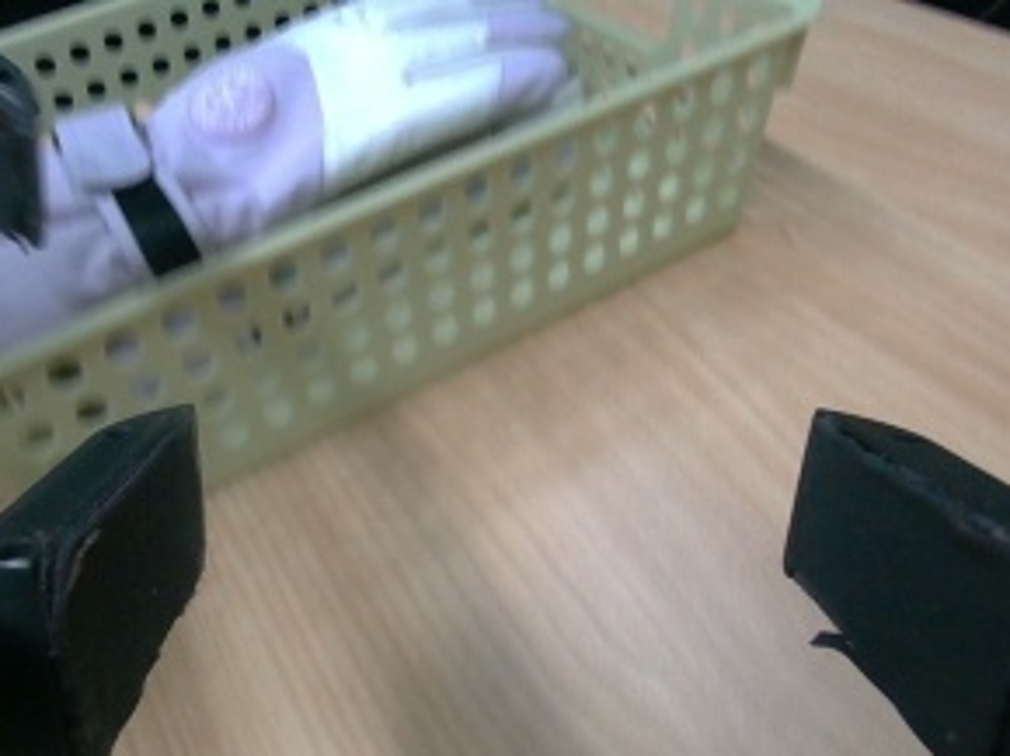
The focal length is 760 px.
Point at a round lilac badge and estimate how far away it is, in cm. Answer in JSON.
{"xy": [235, 92], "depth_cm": 26.2}
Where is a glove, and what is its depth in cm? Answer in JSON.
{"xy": [391, 78], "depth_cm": 26.1}
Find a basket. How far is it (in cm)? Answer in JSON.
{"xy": [294, 329], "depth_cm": 21.0}
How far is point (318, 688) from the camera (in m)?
0.20
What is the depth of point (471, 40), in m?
0.27
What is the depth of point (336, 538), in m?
0.23
